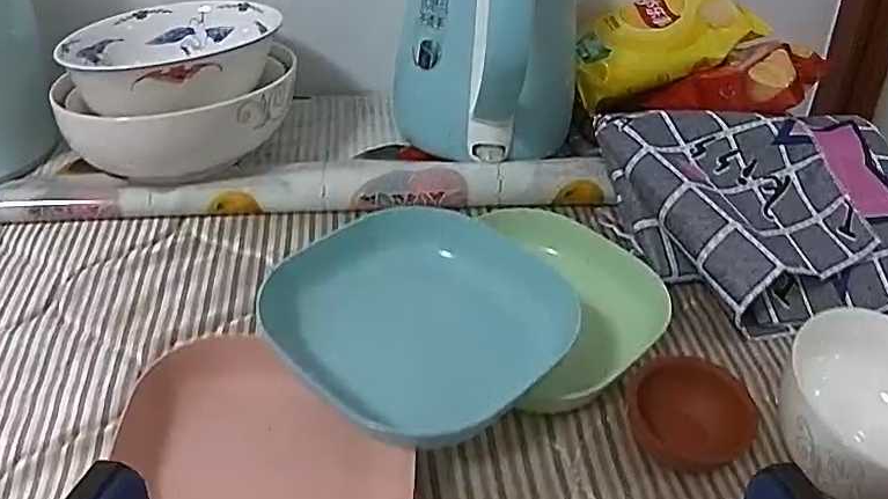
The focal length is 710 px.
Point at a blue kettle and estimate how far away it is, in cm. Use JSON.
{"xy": [489, 32], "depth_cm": 43.4}
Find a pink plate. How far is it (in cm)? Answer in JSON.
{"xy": [270, 492], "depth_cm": 32.3}
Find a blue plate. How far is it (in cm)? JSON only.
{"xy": [417, 320], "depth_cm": 37.4}
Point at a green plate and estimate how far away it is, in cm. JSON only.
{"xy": [623, 299], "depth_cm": 43.5}
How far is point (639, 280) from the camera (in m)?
0.430
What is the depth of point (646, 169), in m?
0.465
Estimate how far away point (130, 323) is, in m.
0.406
